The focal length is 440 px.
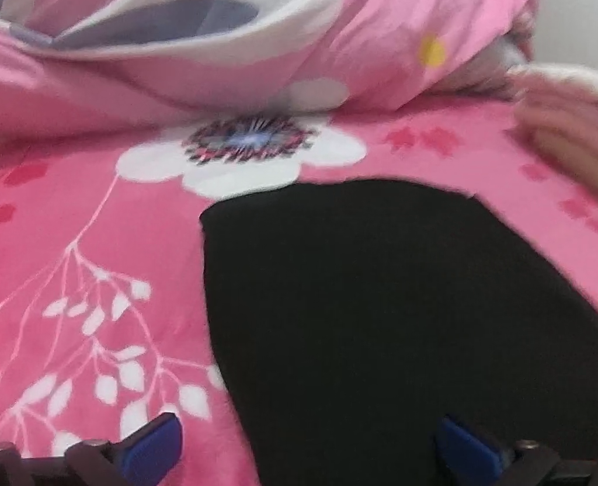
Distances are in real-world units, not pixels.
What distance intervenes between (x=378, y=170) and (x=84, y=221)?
0.857 ft

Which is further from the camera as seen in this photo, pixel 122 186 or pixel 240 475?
pixel 122 186

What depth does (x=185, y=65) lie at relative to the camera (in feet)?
1.319

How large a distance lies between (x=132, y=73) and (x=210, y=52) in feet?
0.276

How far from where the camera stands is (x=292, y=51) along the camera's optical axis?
0.420 m

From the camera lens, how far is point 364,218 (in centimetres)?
27.1

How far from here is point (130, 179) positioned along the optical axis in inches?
14.35

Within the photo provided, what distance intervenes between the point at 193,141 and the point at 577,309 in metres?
0.377

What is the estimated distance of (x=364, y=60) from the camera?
0.464 meters

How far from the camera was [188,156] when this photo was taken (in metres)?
0.405

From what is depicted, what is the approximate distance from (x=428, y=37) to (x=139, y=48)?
14.57 inches

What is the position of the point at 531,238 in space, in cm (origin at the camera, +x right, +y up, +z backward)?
(19.0, 1.0, -32.3)

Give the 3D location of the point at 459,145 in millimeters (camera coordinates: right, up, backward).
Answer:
(193, 125, -499)

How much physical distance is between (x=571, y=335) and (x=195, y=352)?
0.205 meters

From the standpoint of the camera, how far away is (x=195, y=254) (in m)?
0.268

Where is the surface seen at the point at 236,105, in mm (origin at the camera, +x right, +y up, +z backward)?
(-68, 154, -463)

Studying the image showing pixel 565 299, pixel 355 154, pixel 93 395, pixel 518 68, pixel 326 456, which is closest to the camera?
pixel 326 456

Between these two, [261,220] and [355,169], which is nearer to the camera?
[261,220]

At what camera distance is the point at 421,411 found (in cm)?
16.1

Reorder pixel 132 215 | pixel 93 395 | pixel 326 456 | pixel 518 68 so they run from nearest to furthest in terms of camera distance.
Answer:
pixel 326 456 → pixel 93 395 → pixel 132 215 → pixel 518 68

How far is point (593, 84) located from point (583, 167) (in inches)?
4.89

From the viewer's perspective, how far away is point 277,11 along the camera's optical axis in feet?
1.306
